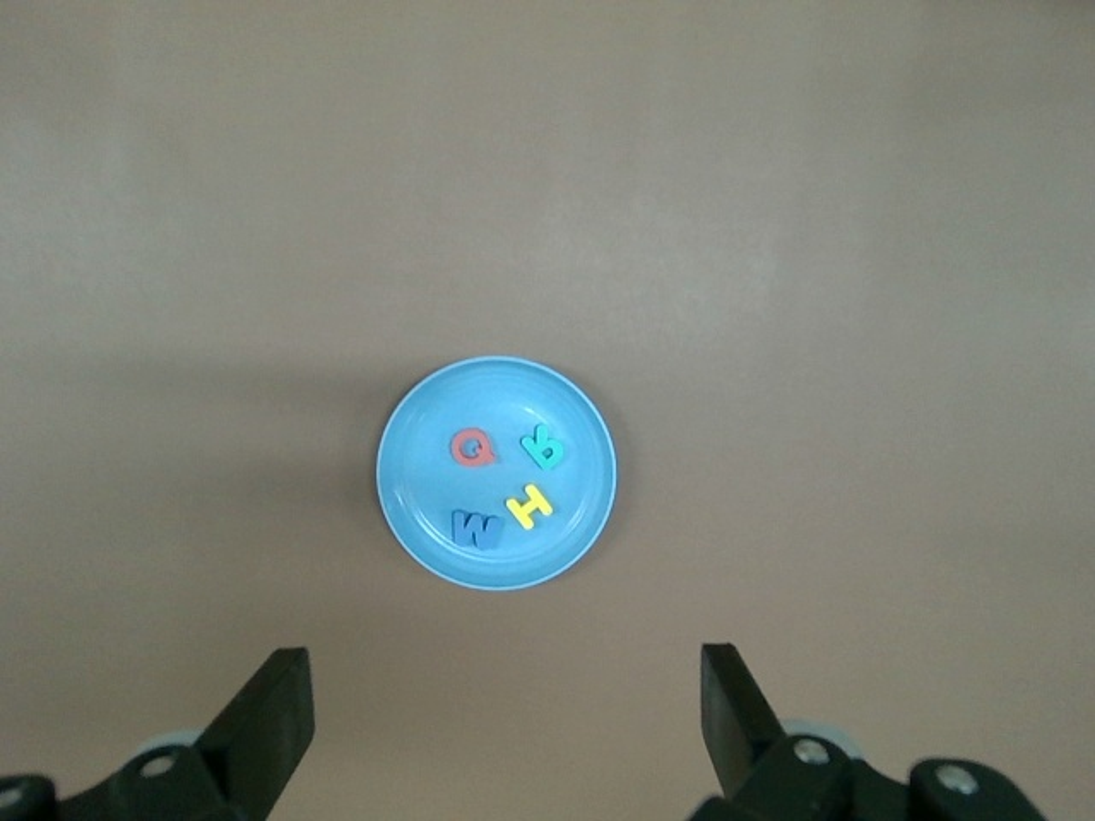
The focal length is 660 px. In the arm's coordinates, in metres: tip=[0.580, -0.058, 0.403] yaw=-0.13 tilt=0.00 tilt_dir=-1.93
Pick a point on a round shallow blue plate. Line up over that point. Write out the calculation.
Round shallow blue plate: at (497, 460)
Where the gripper would land: (534, 427)
Gap right in the picture ≈ -0.032 m
Gap up in the picture ≈ -0.028 m
Picture right, in the arm's axes = (cos(yaw), sin(yaw)) = (cos(-0.13), sin(-0.13)) = (0.992, -0.130)
Picture up, in the arm's axes = (-sin(yaw), cos(yaw)) = (0.130, 0.992)
Move = gap right × picture right + gap up × picture up = -0.032 × (0.992, -0.130) + (-0.028) × (0.130, 0.992) = (-0.035, -0.024) m
Goal = tip + move = (0.580, -0.058) + (-0.035, -0.024) = (0.545, -0.082) m
Length of the move = √((-0.035)² + (-0.024)²) = 0.042 m
Lined up already (within 0.02 m)? 0.042 ≥ 0.02, so no
